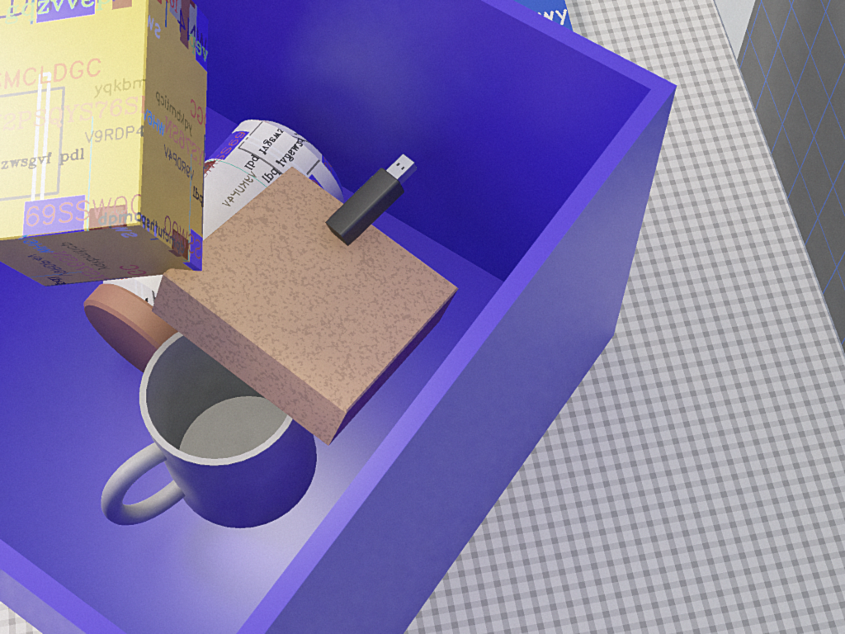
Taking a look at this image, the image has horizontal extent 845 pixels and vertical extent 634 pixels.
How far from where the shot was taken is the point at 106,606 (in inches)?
25.73

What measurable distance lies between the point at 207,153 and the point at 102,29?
8.64 inches

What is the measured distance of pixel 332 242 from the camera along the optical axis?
2.067ft

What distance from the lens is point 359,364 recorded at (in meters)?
0.591

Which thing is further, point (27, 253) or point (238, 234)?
point (238, 234)

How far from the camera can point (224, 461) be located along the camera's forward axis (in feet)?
1.951

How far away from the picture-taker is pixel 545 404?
0.654 meters

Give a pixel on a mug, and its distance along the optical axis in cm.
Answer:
(212, 429), 69.2 cm

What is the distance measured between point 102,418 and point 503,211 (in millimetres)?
238

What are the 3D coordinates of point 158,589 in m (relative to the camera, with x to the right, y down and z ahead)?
(-0.131, 0.135, 0.657)

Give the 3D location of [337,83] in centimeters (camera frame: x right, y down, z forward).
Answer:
(-4.4, -11.9, 67.8)

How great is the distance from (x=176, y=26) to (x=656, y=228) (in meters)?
0.305

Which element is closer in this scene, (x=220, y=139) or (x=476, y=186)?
(x=476, y=186)

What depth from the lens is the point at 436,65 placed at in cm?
60.8

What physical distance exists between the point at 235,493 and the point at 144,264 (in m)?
0.120

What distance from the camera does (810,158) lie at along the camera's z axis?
1.107 meters

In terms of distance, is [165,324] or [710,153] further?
[710,153]

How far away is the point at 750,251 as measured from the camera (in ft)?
2.449

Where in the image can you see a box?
[304, 305]
